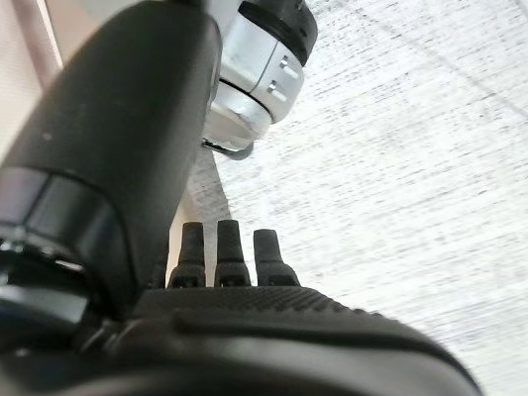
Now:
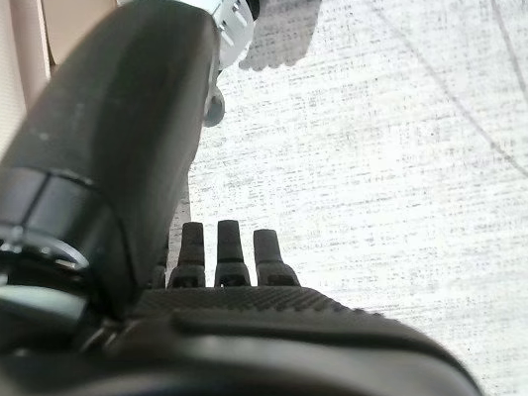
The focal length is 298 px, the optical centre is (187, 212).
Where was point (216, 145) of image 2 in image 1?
[252, 175]
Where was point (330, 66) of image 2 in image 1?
[354, 72]
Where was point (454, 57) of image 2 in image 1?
[484, 34]
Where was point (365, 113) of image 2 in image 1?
[403, 110]
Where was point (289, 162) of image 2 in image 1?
[333, 176]
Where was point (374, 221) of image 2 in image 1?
[440, 217]
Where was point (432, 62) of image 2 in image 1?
[463, 43]
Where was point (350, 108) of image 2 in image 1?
[386, 109]
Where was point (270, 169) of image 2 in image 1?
[313, 186]
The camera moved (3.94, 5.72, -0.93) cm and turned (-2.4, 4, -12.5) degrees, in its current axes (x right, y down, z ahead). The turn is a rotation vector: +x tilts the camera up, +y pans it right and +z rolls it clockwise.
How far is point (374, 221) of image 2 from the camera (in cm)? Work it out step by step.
In image 1: (440, 217)
Lens distortion: small
Without the rotation = (440, 217) rotated by (2.4, -4, 12.5) degrees = (400, 254)
Disparity in y = 254 − 221 = 33 px
Pixels from centre = 254 − 212 = 42 px
Depth = (focal length × move down − pixels from centre × move ahead) ÷ disparity = (298 × 5.72 − 42 × (-0.93)) ÷ 33 = (1704.56 − (-39.06)) ÷ 33 = 1743.62 ÷ 33 = 52.8 cm
